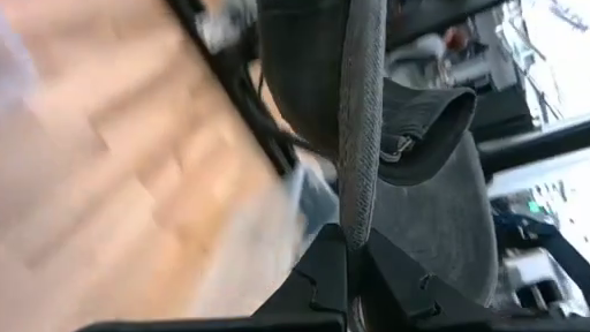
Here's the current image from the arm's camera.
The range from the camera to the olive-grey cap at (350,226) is 0.10 meters.
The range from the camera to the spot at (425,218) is 0.15 meters.
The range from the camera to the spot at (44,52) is 0.43 meters.
